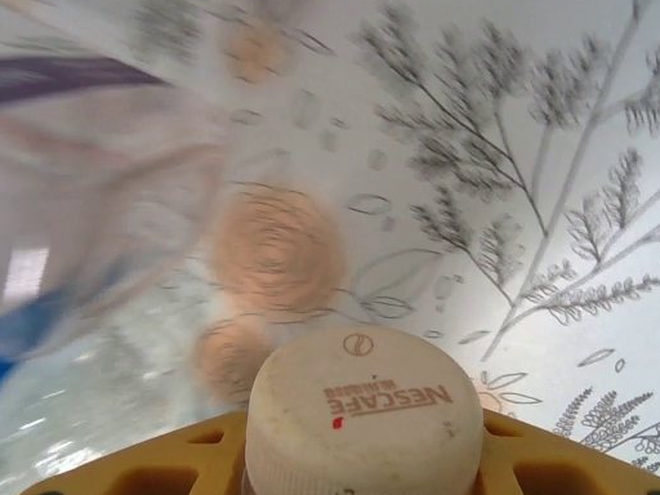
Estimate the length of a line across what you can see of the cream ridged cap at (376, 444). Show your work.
True size ≈ 3.2 cm
Endpoints: (245, 444), (482, 444)
Size in pixels = 482 - 245 = 237 px
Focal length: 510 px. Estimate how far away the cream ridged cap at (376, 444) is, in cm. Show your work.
Depth = focal length × true size / size in pixels = 510 × 3.2 / 237 = 6.9 cm
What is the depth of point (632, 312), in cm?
12.3
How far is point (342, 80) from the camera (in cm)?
11.7
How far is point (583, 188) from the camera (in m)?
0.115
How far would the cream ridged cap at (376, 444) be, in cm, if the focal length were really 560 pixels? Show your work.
Depth = focal length × true size / size in pixels = 560 × 3.2 / 237 = 7.6 cm
